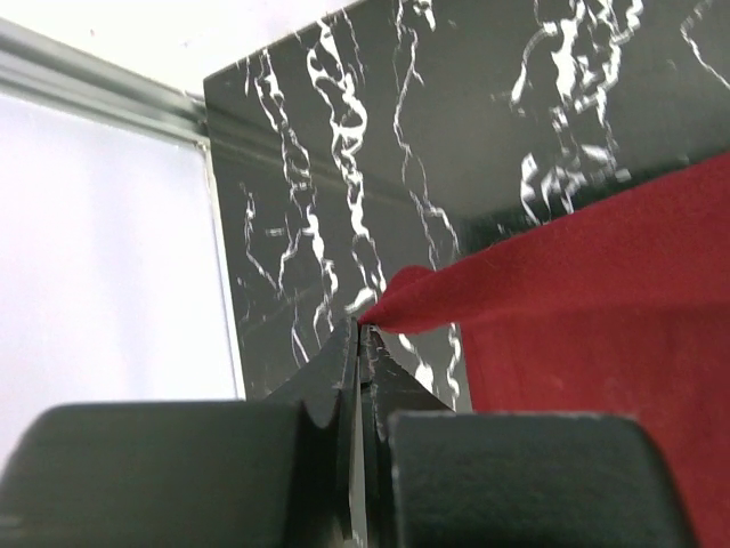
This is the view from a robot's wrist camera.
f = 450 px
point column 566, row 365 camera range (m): 0.225
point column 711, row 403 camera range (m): 0.197
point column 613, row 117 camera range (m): 0.218
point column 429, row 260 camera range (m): 0.262
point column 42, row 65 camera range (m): 0.263
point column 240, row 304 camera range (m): 0.328
